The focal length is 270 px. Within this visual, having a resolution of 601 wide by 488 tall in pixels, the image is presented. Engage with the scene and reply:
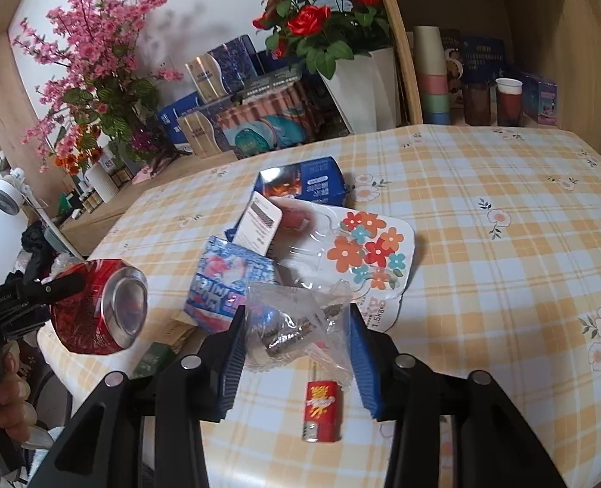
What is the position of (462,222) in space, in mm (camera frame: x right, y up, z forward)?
(176, 24, 250)

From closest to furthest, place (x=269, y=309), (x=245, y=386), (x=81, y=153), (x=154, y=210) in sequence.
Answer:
(x=269, y=309)
(x=245, y=386)
(x=154, y=210)
(x=81, y=153)

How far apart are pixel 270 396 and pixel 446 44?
0.766m

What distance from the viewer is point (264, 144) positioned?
573mm

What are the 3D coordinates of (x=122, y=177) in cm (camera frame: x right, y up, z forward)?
(-90.7, 34.0, 109.9)

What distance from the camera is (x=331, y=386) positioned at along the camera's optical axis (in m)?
0.169

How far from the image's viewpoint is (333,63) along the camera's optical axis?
1.181ft

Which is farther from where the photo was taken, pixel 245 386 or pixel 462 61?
pixel 462 61

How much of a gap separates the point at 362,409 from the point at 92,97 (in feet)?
4.131

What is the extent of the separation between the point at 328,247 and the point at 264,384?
0.135m

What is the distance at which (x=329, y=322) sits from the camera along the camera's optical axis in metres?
0.113

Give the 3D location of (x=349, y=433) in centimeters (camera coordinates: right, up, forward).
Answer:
(3.4, -13.0, 14.6)

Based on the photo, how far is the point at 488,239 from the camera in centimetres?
22.2

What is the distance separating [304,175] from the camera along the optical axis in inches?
14.23

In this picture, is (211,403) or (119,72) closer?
(211,403)

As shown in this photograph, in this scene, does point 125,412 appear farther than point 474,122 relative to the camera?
No

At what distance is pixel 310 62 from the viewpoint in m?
0.385

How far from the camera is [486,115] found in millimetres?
426

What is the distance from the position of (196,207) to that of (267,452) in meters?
0.434

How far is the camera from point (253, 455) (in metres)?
0.149

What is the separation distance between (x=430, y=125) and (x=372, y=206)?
280 mm

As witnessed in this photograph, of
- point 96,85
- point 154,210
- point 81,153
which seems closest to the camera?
point 154,210

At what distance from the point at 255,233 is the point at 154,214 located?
41.7 centimetres
